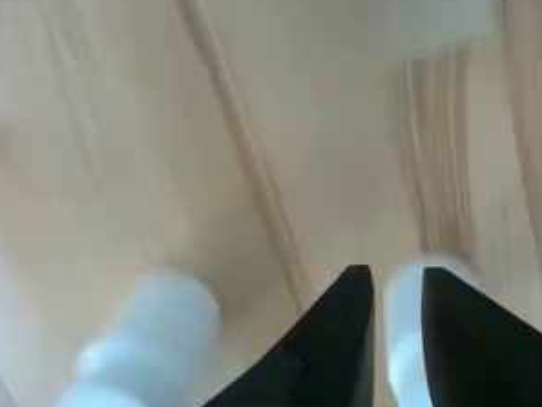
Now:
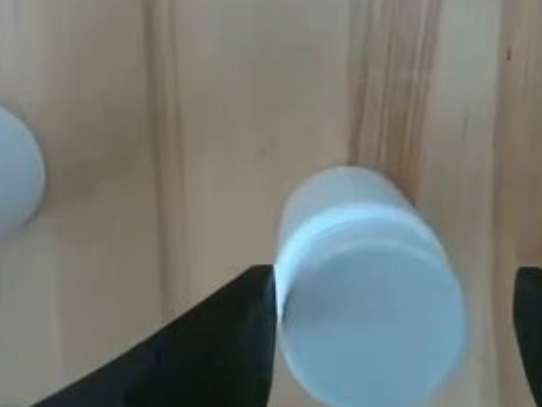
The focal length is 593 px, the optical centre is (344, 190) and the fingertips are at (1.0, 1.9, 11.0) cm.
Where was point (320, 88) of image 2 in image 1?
[389, 208]
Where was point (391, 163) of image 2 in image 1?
[453, 244]
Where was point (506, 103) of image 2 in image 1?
[531, 187]
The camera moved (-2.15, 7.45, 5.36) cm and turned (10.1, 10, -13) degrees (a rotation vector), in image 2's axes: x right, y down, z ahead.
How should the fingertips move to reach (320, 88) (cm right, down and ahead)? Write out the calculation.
Same point in image 1: (389, 208)
Lens distortion: small
Corrected for the turn = (389, 208) rotated by (-10.1, -10, 13) degrees = (268, 312)
Shift in y = 312 − 88 = 224 px
Pixels from centre = 312 − 190 = 122 px
Depth = (focal length × move down − pixels from centre × move ahead) / shift = (593 × 7.45 − 122 × 5.36) / 224 = (4417.85 − 653.92) / 224 = 3763.93 / 224 = 16.8 cm
Right of the camera = (x − centre x) × depth / focal length = (320 − 344) × 16.8 / 593 = -0.7 cm
Down from the camera = (y − centre y) × depth / focal length = (88 − 190) × 16.8 / 593 = -2.9 cm
Offset = (right, down, depth) − fingertips = (-0.7, -2.9, 16.8) − (1.0, 1.9, 11.0) = (-1.7, -4.8, 5.8) cm
Between the fingers? no
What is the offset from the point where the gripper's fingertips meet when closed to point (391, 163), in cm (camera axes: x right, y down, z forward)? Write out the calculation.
Same point in image 1: (453, 244)
Lens distortion: small
Corrected for the turn = (453, 244) rotated by (-10.1, -10, 13) degrees = (324, 362)
Shift in y = 362 − 163 = 199 px
Pixels from centre = 362 − 190 = 172 px
Depth = (focal length × move down − pixels from centre × move ahead) / shift = (593 × 7.45 − 172 × 5.36) / 199 = (4417.85 − 921.92) / 199 = 3495.93 / 199 = 17.6 cm
Right of the camera = (x − centre x) × depth / focal length = (391 − 344) × 17.6 / 593 = 1.4 cm
Down from the camera = (y − centre y) × depth / focal length = (163 − 190) × 17.6 / 593 = -0.8 cm
Offset = (right, down, depth) − fingertips = (1.4, -0.8, 17.6) − (1.0, 1.9, 11.0) = (0.4, -2.7, 6.6) cm
Between the fingers? no
